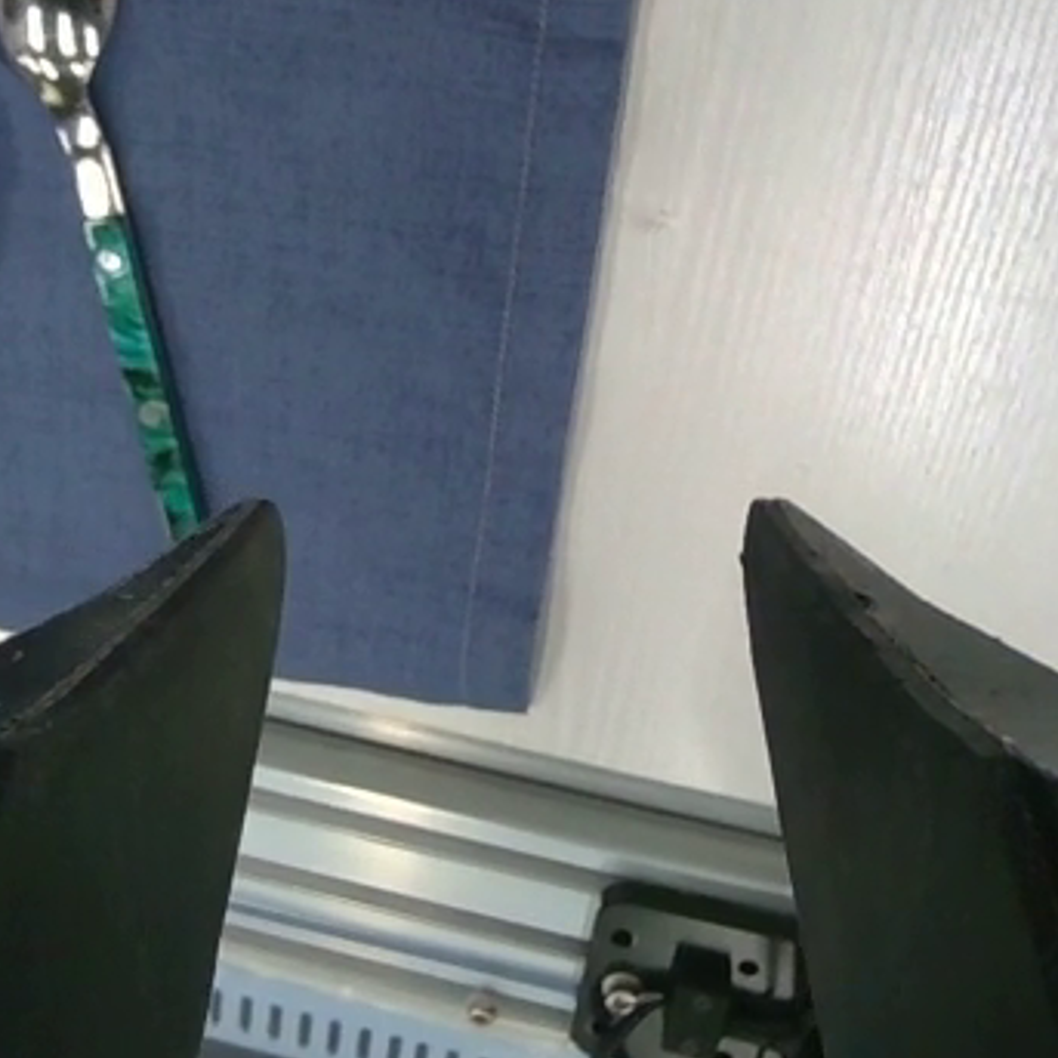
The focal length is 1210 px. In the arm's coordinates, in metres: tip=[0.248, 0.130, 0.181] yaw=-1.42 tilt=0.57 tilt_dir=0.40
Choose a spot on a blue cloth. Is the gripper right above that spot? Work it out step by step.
Blue cloth: pixel (387, 223)
Where the gripper would land: (625, 223)
Error right in the image ~ -0.062 m
Error up in the image ~ -0.002 m
Image right, in the arm's axes = (cos(yaw), sin(yaw)) = (cos(-1.42), sin(-1.42)) = (0.150, -0.989)
Image up, in the arm's axes = (-sin(yaw), cos(yaw)) = (0.989, 0.150)
Move = error right * image right + error up * image up = -0.062 * (0.150, -0.989) + (-0.002) * (0.989, 0.150) = (-0.011, 0.061) m
Target = tip + move = (0.248, 0.130) + (-0.011, 0.061) = (0.237, 0.191) m
Distance to move = sqrt((-0.011)**2 + 0.061**2) = 0.062 m
Lined up (within 0.02 m)? 0.062 >= 0.02, so no
